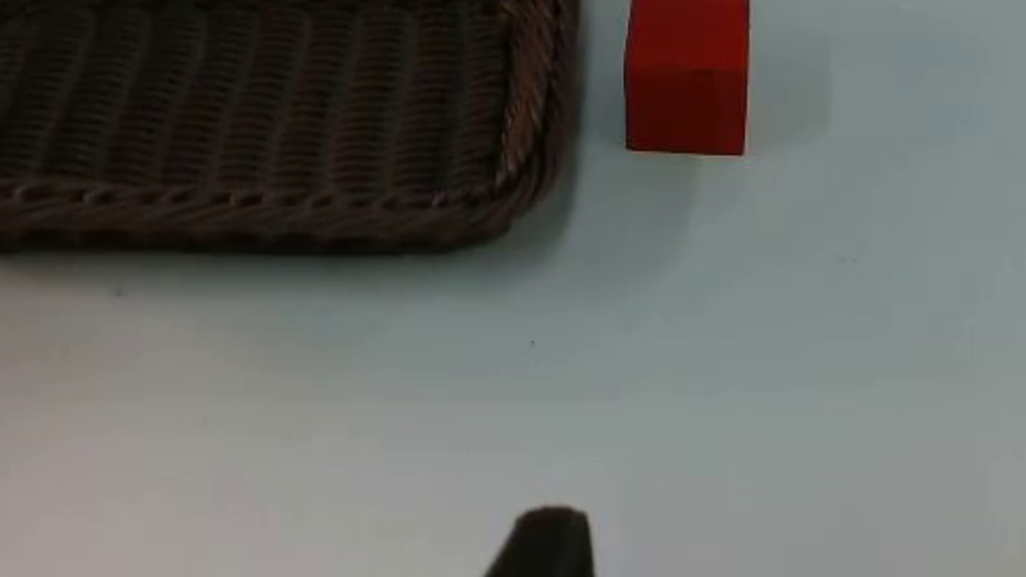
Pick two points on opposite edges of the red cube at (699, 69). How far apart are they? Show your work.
Real size ~ 4.7 cm
Edges: (624, 69), (748, 69)
Size in the image = 748 - 624 = 124 px
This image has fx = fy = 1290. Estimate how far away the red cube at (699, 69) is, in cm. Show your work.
Distance from the camera = focal length * real size / size in the image = 1290 * 4.7 / 124 = 48.9 cm
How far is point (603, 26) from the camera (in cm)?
57.6
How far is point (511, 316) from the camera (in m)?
0.474
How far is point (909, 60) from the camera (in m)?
0.558
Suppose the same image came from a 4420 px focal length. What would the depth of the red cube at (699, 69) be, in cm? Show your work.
Distance from the camera = focal length * real size / size in the image = 4420 * 4.7 / 124 = 167.5 cm
